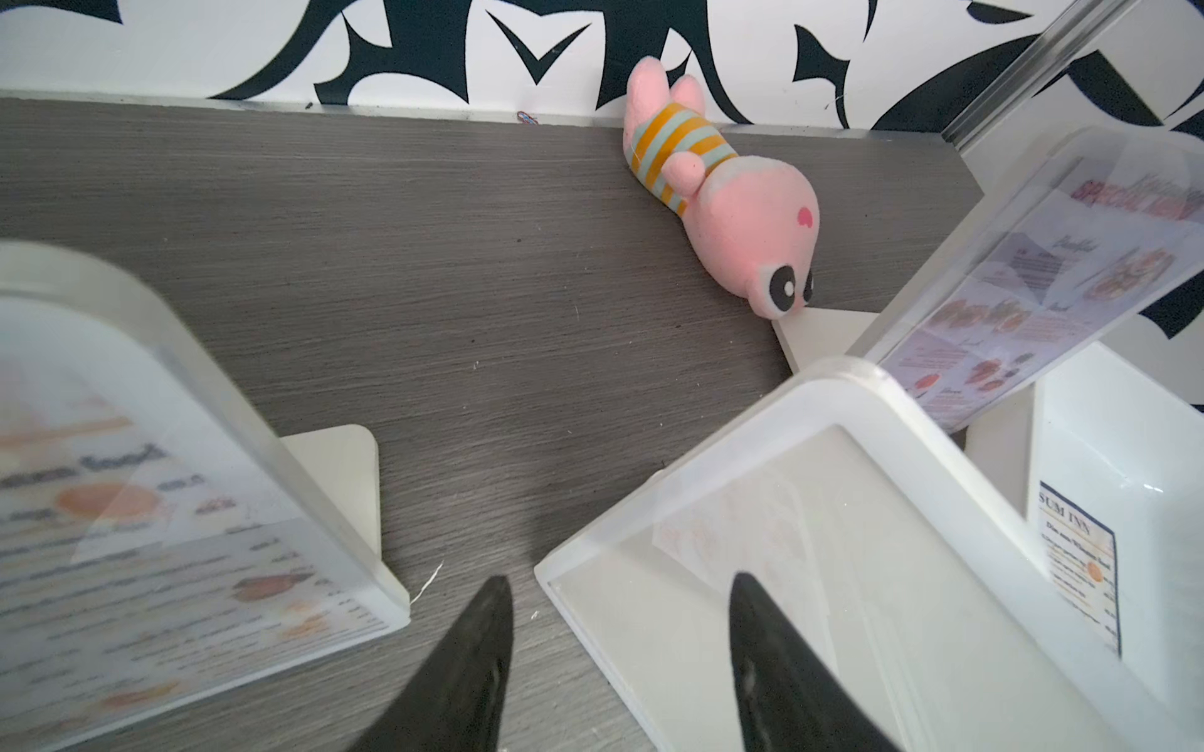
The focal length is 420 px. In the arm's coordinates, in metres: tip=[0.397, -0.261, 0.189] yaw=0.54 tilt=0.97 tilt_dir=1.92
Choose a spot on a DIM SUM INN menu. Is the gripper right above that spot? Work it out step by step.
DIM SUM INN menu: pixel (160, 591)
Spot straight below the gripper: (537, 594)
Error right in the picture: about -0.114 m
Error up in the picture: about 0.002 m
Picture right, in the arm's axes = (cos(yaw), sin(yaw)) = (cos(0.54), sin(0.54)) = (0.858, 0.514)
Picture up, in the arm's axes = (-sin(yaw), cos(yaw)) = (-0.514, 0.858)
Move = error right * picture right + error up * picture up = -0.114 * (0.858, 0.514) + 0.002 * (-0.514, 0.858) = (-0.099, -0.057) m
New position = tip + move = (0.397, -0.261) + (-0.099, -0.057) = (0.298, -0.318) m
Distance to move = sqrt((-0.099)^2 + (-0.057)^2) = 0.114 m
Lined up (within 0.02 m)? 0.114 >= 0.02, so no
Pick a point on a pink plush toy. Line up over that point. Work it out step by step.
Pink plush toy: pixel (746, 207)
Spot straight below the gripper: (537, 594)
Error right in the picture: about 0.118 m
Error up in the picture: about 0.224 m
Picture right, in the arm's axes = (cos(yaw), sin(yaw)) = (cos(0.54), sin(0.54)) = (0.858, 0.514)
Picture up, in the arm's axes = (-sin(yaw), cos(yaw)) = (-0.514, 0.858)
Move = error right * picture right + error up * picture up = 0.118 * (0.858, 0.514) + 0.224 * (-0.514, 0.858) = (-0.014, 0.253) m
New position = tip + move = (0.397, -0.261) + (-0.014, 0.253) = (0.383, -0.008) m
Distance to move = sqrt((-0.014)^2 + 0.253^2) = 0.253 m
Already lined up (within 0.02 m)? 0.253 >= 0.02, so no
